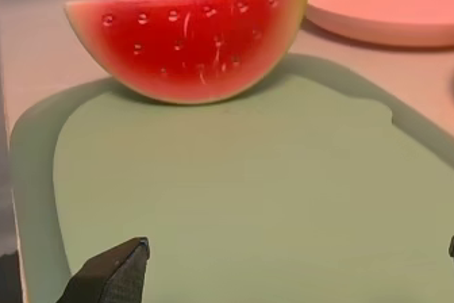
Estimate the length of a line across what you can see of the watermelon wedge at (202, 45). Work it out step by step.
Physical size ≈ 11.5 cm
Edge pixels: (93, 57), (295, 35)
Apparent size = √((295 − 93)² + (57 − 35)²) = 203 px
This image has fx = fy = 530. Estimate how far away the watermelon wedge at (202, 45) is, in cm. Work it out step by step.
Depth = focal length × physical size / apparent size = 530 × 11.5 / 203 = 30.0 cm
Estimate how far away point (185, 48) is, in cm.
29.0
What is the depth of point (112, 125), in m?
0.300
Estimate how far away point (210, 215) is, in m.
0.236
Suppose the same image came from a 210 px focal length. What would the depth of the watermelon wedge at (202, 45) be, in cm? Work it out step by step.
Depth = focal length × physical size / apparent size = 210 × 11.5 / 203 = 11.9 cm
